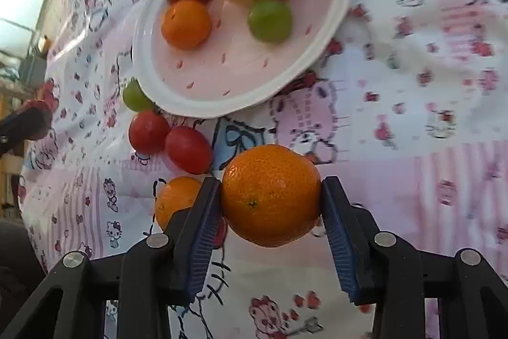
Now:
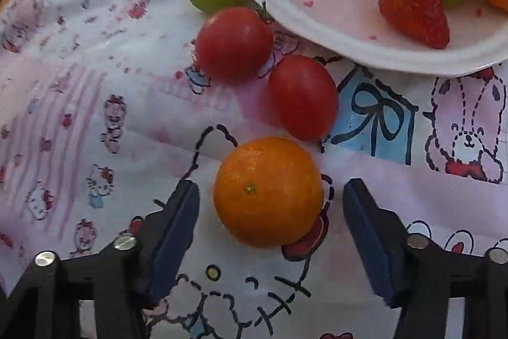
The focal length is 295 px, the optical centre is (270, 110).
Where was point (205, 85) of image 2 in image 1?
[147, 158]
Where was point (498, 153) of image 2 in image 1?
[333, 138]
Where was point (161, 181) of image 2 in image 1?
[144, 220]
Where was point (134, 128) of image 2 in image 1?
[121, 194]
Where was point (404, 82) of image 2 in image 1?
[249, 115]
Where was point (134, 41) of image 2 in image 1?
[111, 143]
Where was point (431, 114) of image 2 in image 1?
[274, 129]
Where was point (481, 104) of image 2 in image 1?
[312, 106]
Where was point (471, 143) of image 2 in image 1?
[307, 139]
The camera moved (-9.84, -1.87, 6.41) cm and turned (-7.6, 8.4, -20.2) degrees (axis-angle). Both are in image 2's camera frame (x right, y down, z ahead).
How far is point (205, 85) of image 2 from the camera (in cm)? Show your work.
Same point in image 1: (147, 158)
Lens distortion: too large to triangulate
Estimated depth ≈ 13.3 cm
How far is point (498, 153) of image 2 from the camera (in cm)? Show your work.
Same point in image 1: (333, 138)
Lens distortion: too large to triangulate
Estimated depth ≈ 10.7 cm
